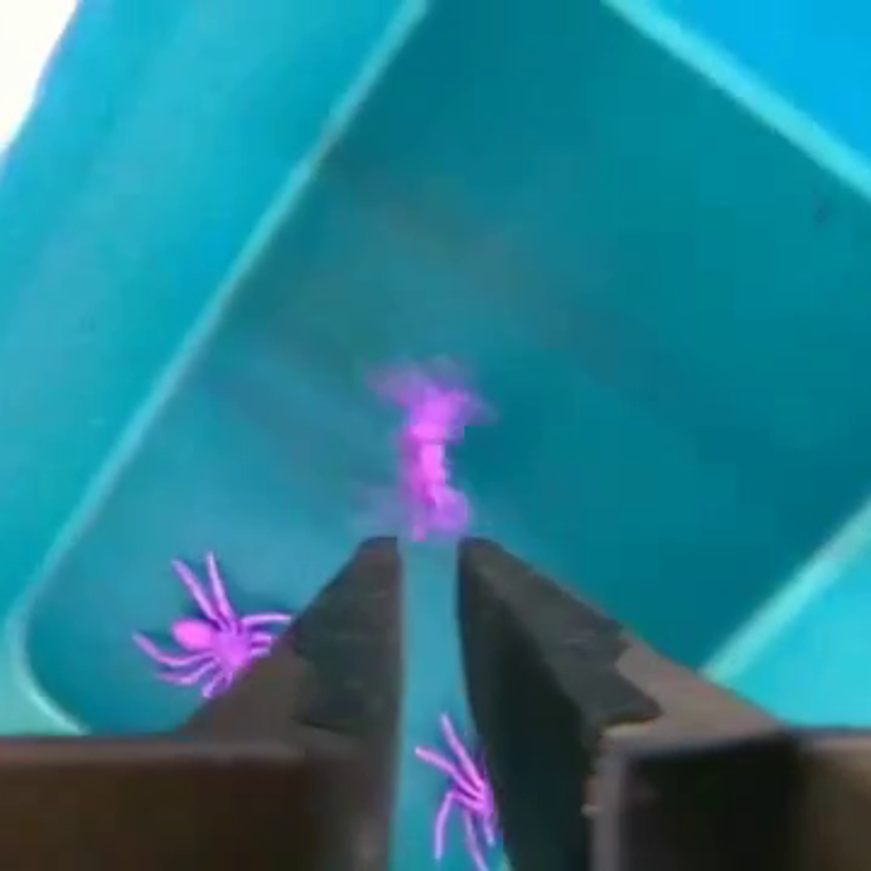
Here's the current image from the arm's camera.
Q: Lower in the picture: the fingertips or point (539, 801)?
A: Point (539, 801) is lower in the picture.
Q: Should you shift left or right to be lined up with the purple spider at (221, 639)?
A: Pretty sure it's left.
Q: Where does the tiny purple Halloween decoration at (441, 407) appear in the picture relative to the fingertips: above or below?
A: The tiny purple Halloween decoration at (441, 407) appears above the fingertips in the picture.
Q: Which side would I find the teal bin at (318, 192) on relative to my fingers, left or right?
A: For the teal bin at (318, 192), it's left.
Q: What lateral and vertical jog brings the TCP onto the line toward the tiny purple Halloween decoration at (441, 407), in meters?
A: 0.003 m right and 0.011 m up, roughly.
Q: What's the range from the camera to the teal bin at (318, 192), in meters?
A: 0.136 m.
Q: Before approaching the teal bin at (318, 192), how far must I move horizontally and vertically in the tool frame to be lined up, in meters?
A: Move the gripper 0.019 m left and 0.047 m up.
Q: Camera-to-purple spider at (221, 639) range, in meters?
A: Its depth is about 0.156 m.
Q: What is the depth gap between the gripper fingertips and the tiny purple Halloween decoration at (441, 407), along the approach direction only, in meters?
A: 0.037 m.
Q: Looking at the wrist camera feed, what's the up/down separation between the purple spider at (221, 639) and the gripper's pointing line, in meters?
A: Estimate: 0.037 m down.
